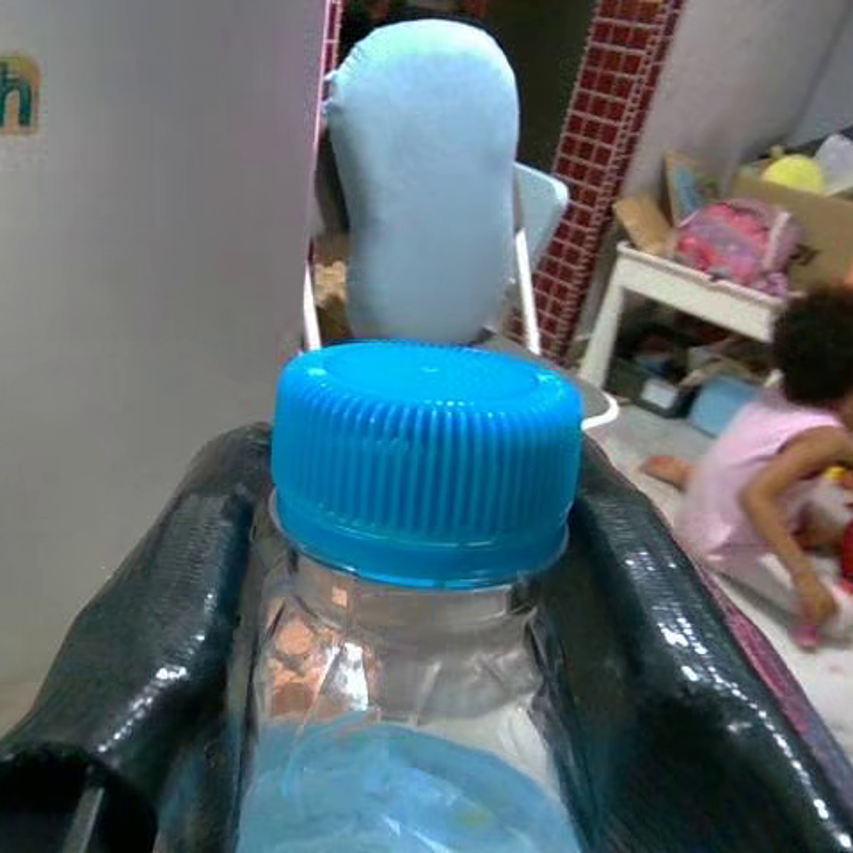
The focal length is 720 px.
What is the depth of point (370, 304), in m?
1.047
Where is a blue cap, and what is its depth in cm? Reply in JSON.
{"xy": [429, 461], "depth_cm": 6.1}
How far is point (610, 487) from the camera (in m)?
0.078
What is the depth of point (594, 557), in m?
0.070
